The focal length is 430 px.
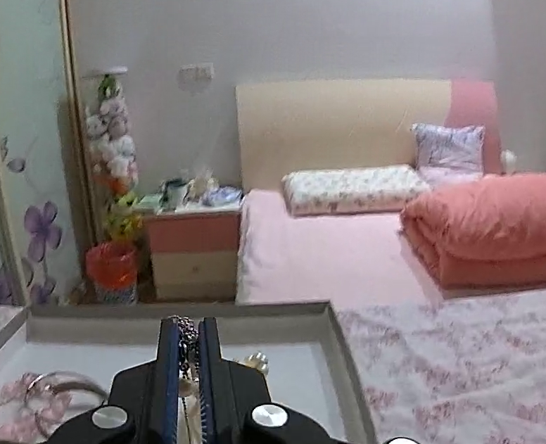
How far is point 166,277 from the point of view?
6.849 ft

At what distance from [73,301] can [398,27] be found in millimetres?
2269

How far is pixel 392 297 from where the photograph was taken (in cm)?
115.8

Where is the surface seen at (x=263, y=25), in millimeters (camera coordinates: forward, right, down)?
(2121, -17, -1023)

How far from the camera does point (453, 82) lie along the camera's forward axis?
217.0 centimetres

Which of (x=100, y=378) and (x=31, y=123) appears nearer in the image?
(x=100, y=378)

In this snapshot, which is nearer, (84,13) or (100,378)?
(100,378)

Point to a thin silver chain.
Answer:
(186, 336)

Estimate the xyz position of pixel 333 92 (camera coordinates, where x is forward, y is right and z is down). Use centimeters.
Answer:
(216.4, 32.5, -65.8)

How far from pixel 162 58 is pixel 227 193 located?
802 mm

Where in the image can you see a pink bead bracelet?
(9, 401)

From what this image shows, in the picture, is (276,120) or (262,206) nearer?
(262,206)

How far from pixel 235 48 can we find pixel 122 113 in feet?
2.223

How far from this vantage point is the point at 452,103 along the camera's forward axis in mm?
2181

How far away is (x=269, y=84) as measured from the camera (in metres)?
2.154

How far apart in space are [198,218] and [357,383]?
176.2 cm

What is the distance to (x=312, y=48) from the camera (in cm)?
216.1

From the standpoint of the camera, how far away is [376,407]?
0.318 metres

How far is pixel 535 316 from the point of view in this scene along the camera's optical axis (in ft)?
1.388
